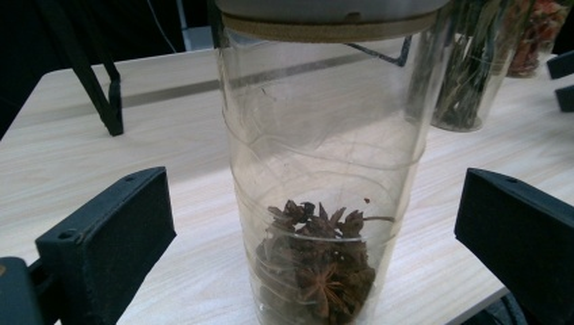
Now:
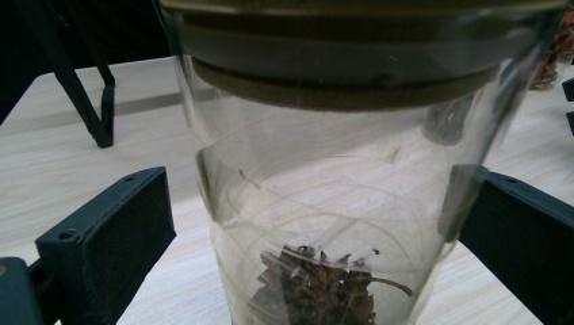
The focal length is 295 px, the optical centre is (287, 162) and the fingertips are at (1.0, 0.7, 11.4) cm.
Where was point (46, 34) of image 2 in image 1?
[66, 29]
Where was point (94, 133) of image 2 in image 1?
[106, 122]
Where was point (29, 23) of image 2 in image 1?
[50, 19]
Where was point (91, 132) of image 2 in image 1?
[104, 121]
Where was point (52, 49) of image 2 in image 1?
[69, 41]
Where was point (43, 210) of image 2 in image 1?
[65, 189]
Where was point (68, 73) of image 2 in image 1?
[85, 66]
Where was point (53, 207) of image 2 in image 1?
[73, 187]
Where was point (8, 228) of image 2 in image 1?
[35, 204]
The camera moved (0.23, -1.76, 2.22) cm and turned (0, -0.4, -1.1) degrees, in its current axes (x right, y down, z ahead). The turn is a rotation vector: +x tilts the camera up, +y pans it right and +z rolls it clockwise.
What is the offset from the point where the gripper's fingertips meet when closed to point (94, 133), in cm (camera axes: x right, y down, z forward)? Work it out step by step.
Match in image 1: (106, 122)
Lens distortion: small
With the camera's turn undone = (106, 122) rotated by (0, 0.4, 1.1) degrees = (110, 119)
Shift in x = 110 - 94 = 16 px
Pixels from centre = 110 - 287 = -177 px
Depth = (focal length × move right - pixels from centre × move ahead) / shift = (295 × 0.23 - (-177) × 2.22) / 16 = (67.85 - (-392.94)) / 16 = 460.79 / 16 = 28.8 cm
Right of the camera ≈ -19.1 cm
Down from the camera ≈ -2.9 cm
Offset = (right, down, depth) - fingertips = (-19.1, -2.9, 28.8) - (1.0, 0.7, 11.4) = (-20.1, -3.6, 17.4) cm
Between the fingers? no
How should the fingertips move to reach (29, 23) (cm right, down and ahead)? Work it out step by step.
Match in image 1: (50, 19)
Lens distortion: small
With the camera's turn undone = (50, 19) rotated by (0, 0.4, 1.1) degrees = (56, 15)
Shift in x = 56 - 29 = 27 px
Pixels from centre = 56 - 287 = -231 px
Depth = (focal length × move right - pixels from centre × move ahead) / shift = (295 × 0.23 - (-231) × 2.22) / 27 = (67.85 - (-512.82)) / 27 = 580.67 / 27 = 21.5 cm
Right of the camera ≈ -19.0 cm
Down from the camera ≈ -10.2 cm
Offset = (right, down, depth) - fingertips = (-19.0, -10.2, 21.5) - (1.0, 0.7, 11.4) = (-20.0, -10.9, 10.1) cm
Between the fingers? no
